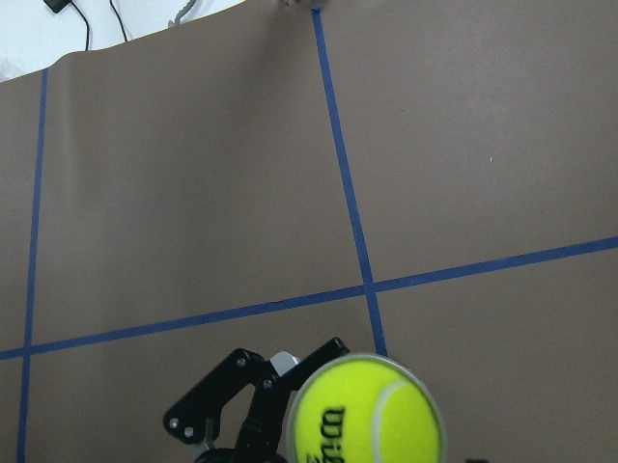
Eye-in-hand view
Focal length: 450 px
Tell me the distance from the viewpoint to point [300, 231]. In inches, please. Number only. 18.8
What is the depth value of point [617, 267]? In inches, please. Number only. 15.6
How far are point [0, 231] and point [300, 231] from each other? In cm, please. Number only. 40.4
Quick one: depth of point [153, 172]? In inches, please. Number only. 21.5
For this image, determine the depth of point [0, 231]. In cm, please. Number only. 57.6
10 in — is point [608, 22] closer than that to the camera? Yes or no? no
